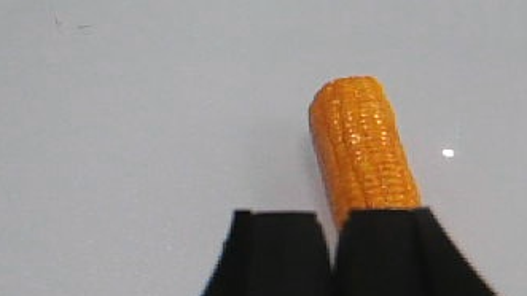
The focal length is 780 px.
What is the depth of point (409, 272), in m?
0.097
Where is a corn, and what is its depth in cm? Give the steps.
Pixel: (352, 123)
Endpoints: (318, 159), (398, 137)
Span in the image = √((398 - 318)² + (159 - 137)²) = 83 px
Physical span ≈ 4.0 cm
Depth = focal length × physical span / span in the image = 780 × 4.0 / 83 = 37.6 cm
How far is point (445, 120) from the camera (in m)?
0.452
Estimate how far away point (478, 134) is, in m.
0.440
